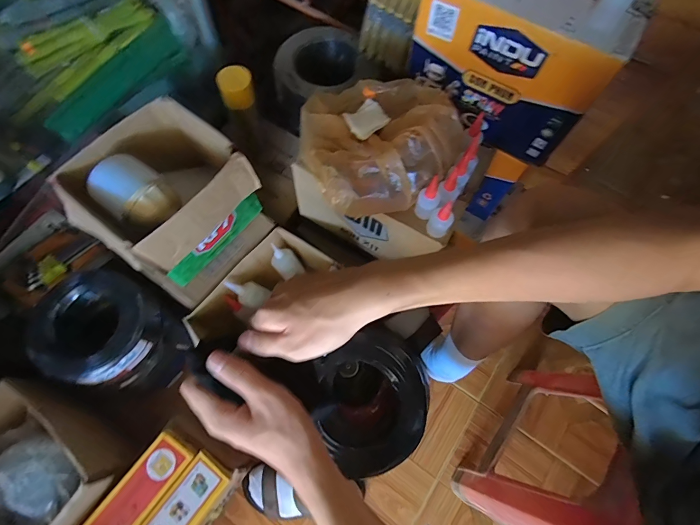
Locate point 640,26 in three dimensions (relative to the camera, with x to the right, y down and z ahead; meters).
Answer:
(0.365, -0.297, 0.451)

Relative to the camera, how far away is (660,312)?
0.32 meters

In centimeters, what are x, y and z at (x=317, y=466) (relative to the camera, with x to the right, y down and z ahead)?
(-2.7, 17.3, 30.4)

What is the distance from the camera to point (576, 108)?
503mm

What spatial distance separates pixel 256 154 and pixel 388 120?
0.38 m

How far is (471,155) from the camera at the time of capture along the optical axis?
21.50 inches

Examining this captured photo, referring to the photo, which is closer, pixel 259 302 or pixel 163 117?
pixel 163 117

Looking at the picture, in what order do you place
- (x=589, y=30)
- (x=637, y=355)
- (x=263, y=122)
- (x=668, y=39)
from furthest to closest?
(x=263, y=122) → (x=668, y=39) → (x=589, y=30) → (x=637, y=355)

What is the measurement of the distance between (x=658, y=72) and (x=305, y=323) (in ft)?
2.41

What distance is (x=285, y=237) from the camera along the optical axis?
748 mm

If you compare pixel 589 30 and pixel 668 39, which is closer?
pixel 589 30

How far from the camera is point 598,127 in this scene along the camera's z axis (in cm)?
72.0

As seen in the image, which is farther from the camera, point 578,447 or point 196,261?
point 578,447

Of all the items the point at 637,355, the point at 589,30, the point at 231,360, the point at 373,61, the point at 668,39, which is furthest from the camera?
the point at 373,61

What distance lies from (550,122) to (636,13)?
0.15 meters

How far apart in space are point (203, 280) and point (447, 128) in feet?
1.67

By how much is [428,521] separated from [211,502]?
45.3 centimetres

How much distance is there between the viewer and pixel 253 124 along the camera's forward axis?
81.6 centimetres

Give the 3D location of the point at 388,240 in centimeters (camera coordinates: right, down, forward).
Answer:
(6.9, -3.8, 63.8)

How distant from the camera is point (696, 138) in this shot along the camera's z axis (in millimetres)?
1102

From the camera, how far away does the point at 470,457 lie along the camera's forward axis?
825mm

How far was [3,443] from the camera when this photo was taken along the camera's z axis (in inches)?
26.39

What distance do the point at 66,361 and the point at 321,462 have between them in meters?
0.64
